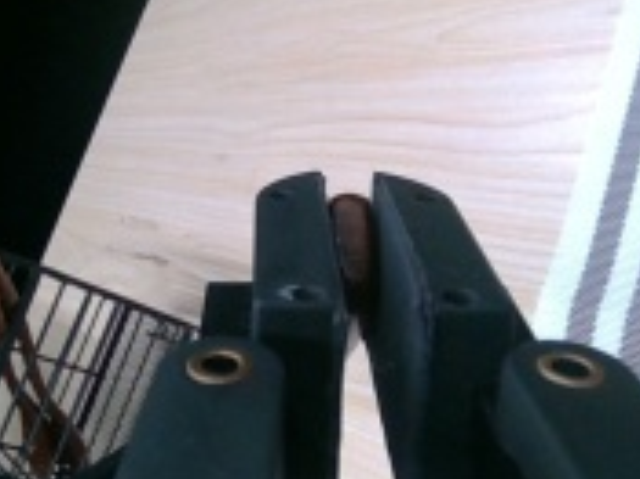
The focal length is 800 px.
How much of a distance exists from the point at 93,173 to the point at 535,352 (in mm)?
664

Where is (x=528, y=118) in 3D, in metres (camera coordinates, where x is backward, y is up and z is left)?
(-0.377, 0.057, -0.097)

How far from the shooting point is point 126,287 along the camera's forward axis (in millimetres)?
587

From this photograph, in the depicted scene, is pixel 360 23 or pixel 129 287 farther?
pixel 129 287

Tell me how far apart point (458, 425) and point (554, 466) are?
1.7 cm

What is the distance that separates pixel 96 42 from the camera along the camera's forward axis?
1.325m

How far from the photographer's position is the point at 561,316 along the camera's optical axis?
0.331 m

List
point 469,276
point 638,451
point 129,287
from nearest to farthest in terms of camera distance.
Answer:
point 638,451
point 469,276
point 129,287

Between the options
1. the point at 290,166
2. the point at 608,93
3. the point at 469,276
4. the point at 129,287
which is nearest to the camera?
the point at 469,276

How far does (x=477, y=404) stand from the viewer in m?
0.076

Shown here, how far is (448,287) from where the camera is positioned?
79mm

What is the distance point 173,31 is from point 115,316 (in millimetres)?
265

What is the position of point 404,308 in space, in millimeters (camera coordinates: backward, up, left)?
(-85, -7, -9)

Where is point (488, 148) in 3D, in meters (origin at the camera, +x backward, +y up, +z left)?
(-0.388, 0.045, -0.080)

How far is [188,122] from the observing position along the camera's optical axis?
1.986 feet

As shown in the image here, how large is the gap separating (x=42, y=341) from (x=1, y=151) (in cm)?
70.3

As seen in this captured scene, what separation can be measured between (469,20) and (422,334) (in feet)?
1.241

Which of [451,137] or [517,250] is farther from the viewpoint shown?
[451,137]

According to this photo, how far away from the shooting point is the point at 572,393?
0.066 m

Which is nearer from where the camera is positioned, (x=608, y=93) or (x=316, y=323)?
(x=316, y=323)

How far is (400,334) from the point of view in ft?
0.283

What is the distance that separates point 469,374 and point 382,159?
36.6 cm

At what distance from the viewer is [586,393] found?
6.6cm
